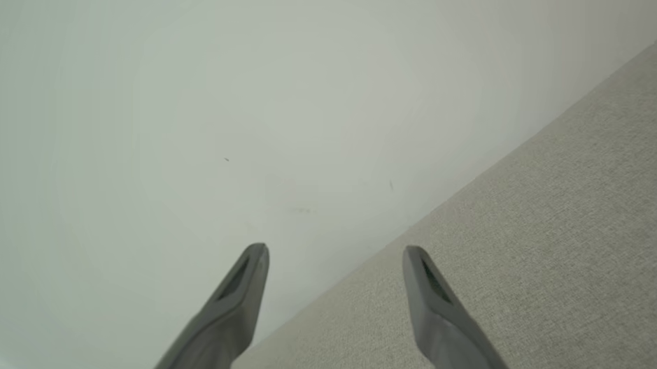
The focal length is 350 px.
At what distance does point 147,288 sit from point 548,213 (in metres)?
0.816

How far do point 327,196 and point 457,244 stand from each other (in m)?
0.345

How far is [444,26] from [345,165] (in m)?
0.262

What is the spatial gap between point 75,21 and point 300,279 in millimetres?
607

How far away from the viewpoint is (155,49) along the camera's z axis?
61.6cm

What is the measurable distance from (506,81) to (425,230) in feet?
0.964

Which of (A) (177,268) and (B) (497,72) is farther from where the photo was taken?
(A) (177,268)

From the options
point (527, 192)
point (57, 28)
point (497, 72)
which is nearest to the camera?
point (527, 192)

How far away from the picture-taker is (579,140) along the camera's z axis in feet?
1.017

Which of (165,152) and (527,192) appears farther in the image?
(165,152)

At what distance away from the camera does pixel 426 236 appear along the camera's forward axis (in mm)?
406

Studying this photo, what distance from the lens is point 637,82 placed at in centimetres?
30.9

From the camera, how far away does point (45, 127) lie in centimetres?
68.8

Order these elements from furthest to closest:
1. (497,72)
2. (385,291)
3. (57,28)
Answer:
(57,28), (497,72), (385,291)

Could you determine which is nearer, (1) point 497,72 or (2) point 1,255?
(1) point 497,72

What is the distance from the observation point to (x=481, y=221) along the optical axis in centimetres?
32.9

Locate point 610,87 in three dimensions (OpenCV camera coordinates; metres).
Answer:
(0.279, -0.096, 0.339)

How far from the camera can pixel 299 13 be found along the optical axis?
569mm

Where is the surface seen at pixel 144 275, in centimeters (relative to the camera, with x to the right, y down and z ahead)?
(-42.0, 20.8, 76.9)

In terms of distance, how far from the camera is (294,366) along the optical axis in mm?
440

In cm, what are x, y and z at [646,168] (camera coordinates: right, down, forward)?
(21.7, -1.2, 22.4)

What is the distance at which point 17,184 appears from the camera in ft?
2.415

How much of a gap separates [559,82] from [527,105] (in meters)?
0.054
